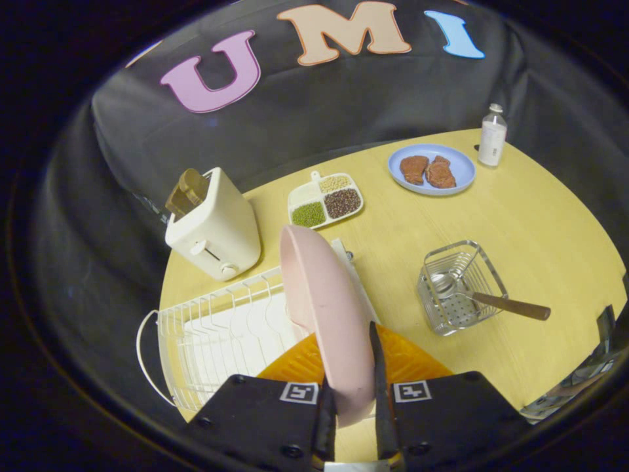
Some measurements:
the pink plate near (325, 308) or the spoon near (489, 298) nearer camera ... The pink plate.
the yellow table near (521, 223) range from camera ... 27.5 centimeters.
spatial distance the cream toaster near (213, 226) to the small bottle near (492, 135) ... 62.1 centimeters.
straight-line distance the spoon near (489, 298) to the yellow table near (521, 223) ... 28.1 centimeters.
